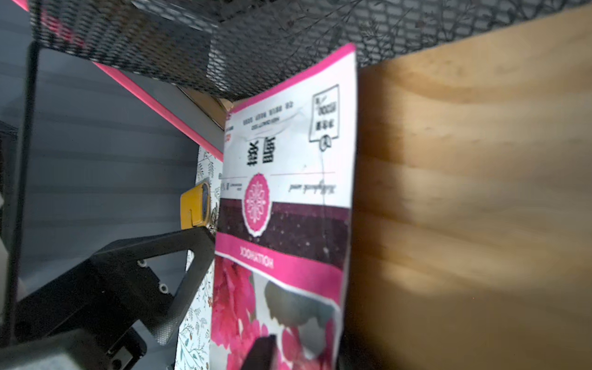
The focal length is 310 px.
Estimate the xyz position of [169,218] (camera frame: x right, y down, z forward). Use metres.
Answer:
(-0.266, 0.064, 0.673)

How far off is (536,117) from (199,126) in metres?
0.246

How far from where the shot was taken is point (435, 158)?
74 mm

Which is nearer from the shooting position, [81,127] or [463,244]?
[463,244]

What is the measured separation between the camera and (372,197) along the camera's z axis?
0.088 metres

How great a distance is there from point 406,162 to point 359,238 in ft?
0.083

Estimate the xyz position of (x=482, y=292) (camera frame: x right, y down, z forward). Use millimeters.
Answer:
(39, 21, 65)

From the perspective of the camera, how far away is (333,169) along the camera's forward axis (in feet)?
0.288

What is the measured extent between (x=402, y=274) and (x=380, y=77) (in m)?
0.050

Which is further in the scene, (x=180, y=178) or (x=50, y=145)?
(x=180, y=178)

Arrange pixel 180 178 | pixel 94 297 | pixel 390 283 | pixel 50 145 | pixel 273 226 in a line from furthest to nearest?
pixel 180 178
pixel 50 145
pixel 94 297
pixel 273 226
pixel 390 283

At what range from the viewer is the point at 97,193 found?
1.922 feet

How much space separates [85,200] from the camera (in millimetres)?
577

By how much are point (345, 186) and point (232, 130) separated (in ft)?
0.255

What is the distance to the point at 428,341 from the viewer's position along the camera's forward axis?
2.92 inches

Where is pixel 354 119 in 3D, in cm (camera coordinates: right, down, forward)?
(1.6, -1.6, 8.2)

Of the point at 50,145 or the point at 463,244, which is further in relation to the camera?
the point at 50,145

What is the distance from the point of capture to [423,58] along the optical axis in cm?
7.6

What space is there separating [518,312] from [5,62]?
662 millimetres

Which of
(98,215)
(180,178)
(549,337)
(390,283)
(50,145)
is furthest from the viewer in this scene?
(180,178)

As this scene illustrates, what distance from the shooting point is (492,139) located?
0.211 feet

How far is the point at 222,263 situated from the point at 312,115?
0.081m

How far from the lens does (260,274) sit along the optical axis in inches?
4.49
